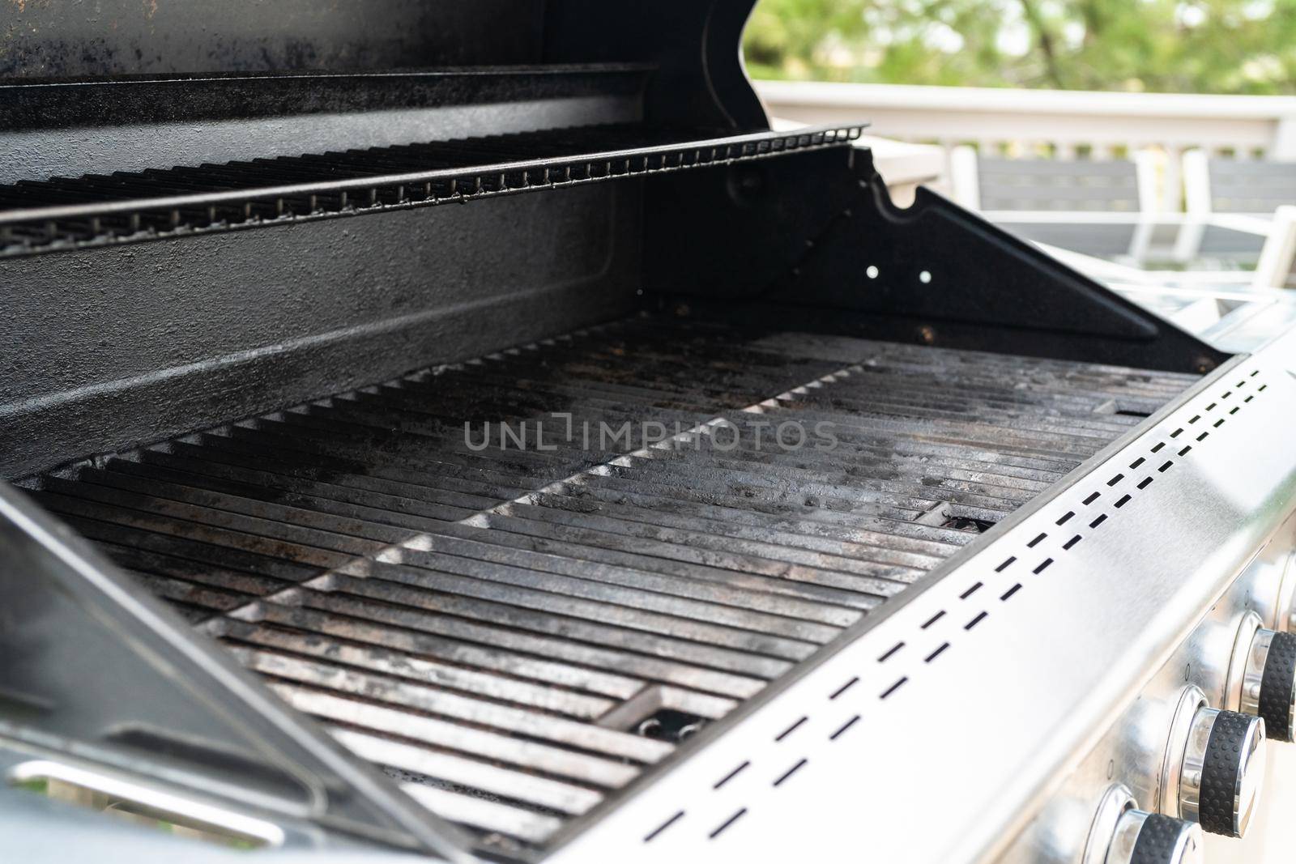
The camera is separated from the patio chair at (1064, 198) by 4.95 metres.
The camera is separated from pixel (829, 288) by 2.51 metres.
The camera is separated from pixel (410, 666) by 1.52 metres.
The camera is separated from pixel (158, 37) by 1.98 metres.
